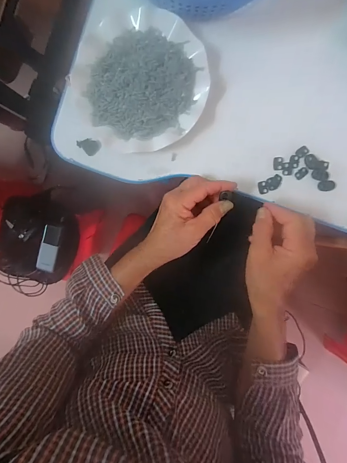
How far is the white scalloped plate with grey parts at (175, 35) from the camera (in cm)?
36.3
